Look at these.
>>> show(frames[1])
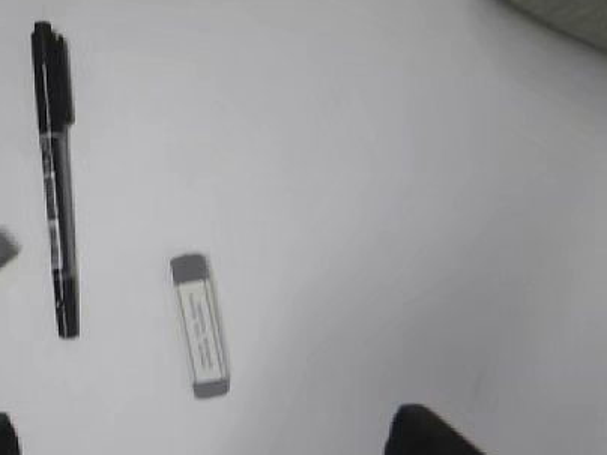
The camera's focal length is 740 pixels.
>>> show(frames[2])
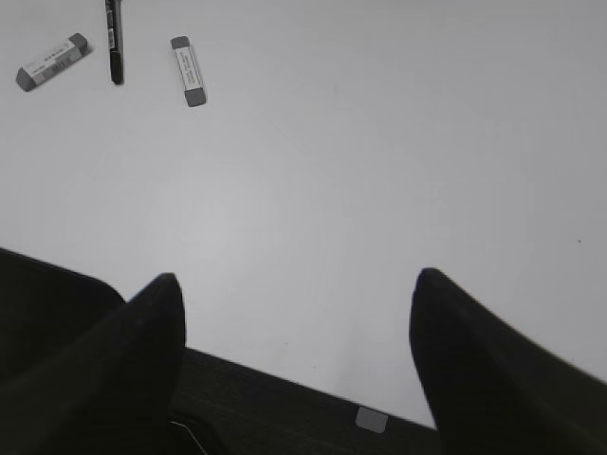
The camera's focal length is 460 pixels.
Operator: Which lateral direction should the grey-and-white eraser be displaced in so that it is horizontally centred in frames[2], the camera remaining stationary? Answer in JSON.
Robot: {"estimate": "right"}
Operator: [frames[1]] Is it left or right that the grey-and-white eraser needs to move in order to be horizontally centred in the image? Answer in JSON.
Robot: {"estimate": "right"}
